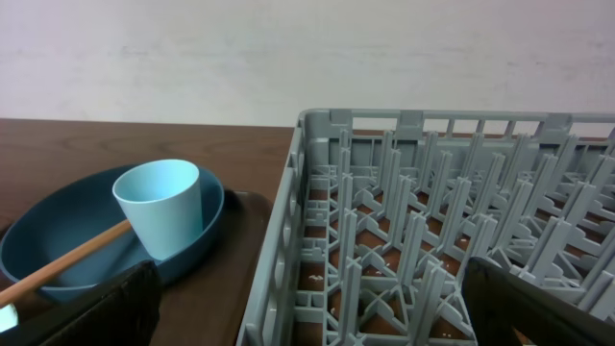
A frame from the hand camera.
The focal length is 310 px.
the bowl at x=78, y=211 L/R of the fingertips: left
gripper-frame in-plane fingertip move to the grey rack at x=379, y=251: 2.9 in right, then 5.2 in down
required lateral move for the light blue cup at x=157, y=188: left
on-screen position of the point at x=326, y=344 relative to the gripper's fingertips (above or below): below
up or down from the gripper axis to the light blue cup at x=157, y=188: down
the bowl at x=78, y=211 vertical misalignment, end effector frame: 4.4 in down
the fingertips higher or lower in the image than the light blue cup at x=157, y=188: lower
